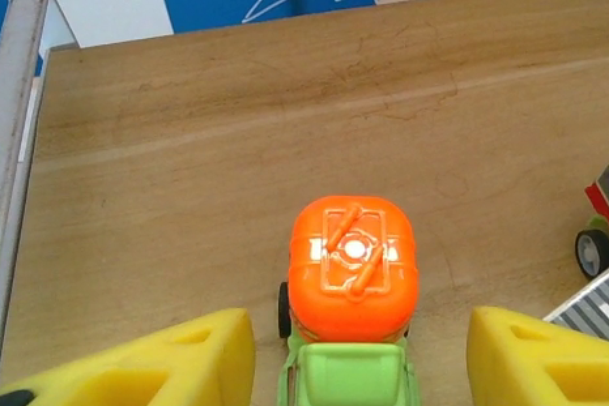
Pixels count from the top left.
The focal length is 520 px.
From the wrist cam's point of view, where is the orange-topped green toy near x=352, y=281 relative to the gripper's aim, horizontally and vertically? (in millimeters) left by 2 millimeters and up by 9 millimeters
